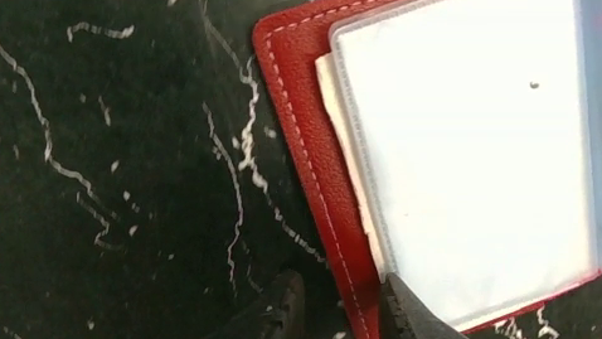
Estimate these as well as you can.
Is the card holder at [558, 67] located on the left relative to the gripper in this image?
no
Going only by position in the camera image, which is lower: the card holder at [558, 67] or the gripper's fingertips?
the gripper's fingertips
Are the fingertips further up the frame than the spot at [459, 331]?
yes
